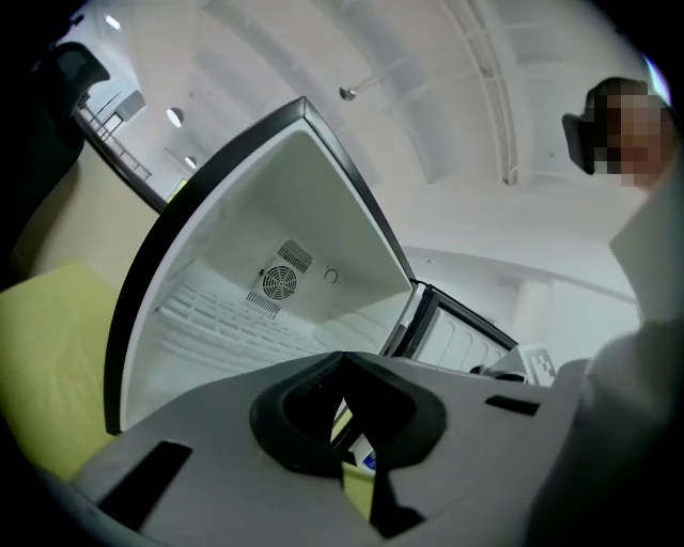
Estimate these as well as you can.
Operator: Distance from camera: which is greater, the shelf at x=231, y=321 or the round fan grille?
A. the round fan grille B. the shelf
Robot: A
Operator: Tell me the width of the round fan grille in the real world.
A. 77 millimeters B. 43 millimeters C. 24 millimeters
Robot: A
